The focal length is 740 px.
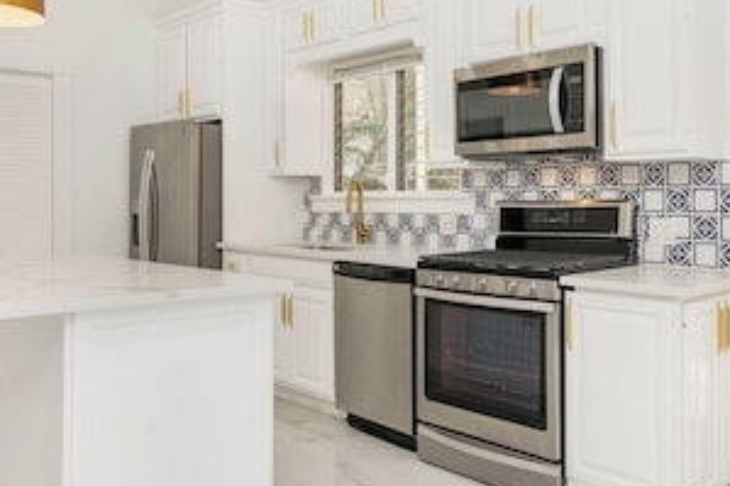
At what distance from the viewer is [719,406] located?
2746 mm

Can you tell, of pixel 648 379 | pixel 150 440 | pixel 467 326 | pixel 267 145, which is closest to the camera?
pixel 150 440

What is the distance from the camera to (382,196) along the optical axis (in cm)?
458

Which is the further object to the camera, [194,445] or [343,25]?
[343,25]

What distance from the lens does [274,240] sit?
16.8 ft

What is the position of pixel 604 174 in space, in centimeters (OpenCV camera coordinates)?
(113, -33, 340)

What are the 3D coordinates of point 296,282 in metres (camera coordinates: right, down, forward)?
(-0.37, 0.21, 4.21)

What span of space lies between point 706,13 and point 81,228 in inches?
169

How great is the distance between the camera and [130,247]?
553cm

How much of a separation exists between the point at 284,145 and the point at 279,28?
772 mm

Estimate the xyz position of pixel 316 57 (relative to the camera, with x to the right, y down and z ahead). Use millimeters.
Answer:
(-293, -1163, 4565)

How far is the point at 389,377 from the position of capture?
360 centimetres

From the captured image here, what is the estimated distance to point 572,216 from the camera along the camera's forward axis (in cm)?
347

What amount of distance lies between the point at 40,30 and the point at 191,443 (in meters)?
3.88

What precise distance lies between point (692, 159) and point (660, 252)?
1.49 feet

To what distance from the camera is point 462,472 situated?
3.24m

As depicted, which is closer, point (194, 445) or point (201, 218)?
point (194, 445)

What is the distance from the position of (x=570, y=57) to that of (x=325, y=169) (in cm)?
223

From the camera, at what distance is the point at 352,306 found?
380 centimetres

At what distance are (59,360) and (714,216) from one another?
250 cm

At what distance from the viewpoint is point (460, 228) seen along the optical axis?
413 cm

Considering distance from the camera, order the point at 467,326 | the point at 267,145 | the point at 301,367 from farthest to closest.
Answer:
the point at 267,145 → the point at 301,367 → the point at 467,326

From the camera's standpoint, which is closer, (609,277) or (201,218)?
(609,277)
